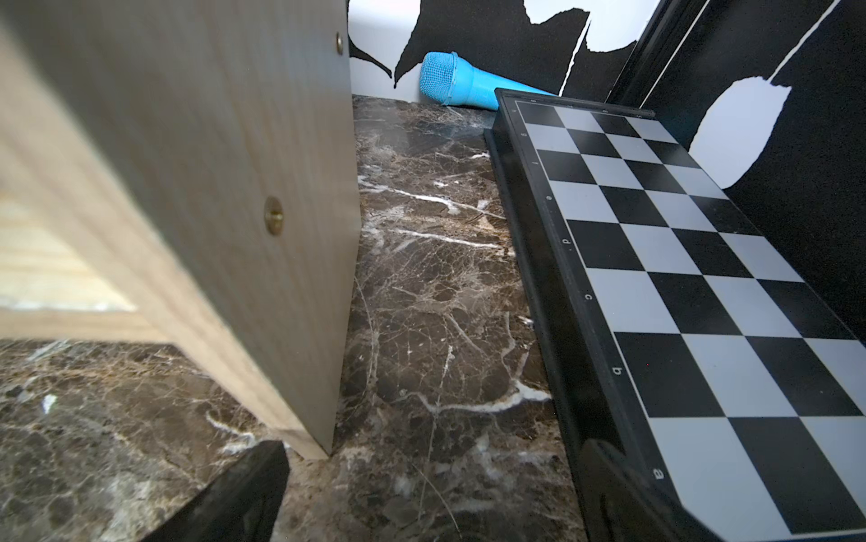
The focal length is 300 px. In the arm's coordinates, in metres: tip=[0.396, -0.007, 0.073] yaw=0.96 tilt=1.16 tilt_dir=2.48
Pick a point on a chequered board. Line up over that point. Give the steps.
Chequered board: at (744, 364)
Where the gripper would land: (415, 483)
Error right in the picture ≈ 0.166 m
Error up in the picture ≈ 0.048 m
Picture right, in the arm's axes = (cos(yaw), sin(yaw)) = (cos(0.96), sin(0.96)) = (0.574, 0.819)
Picture up, in the arm's axes = (-sin(yaw), cos(yaw)) = (-0.819, 0.574)
Move = error right · picture right + error up · picture up = 0.166 · (0.574, 0.819) + 0.048 · (-0.819, 0.574) = (0.056, 0.164) m
Target = tip + move = (0.396, -0.007) + (0.056, 0.164) = (0.452, 0.157) m
Distance to move = √(0.056² + 0.164²) = 0.173 m
Already lined up (within 0.02 m)? 0.173 ≥ 0.02, so no
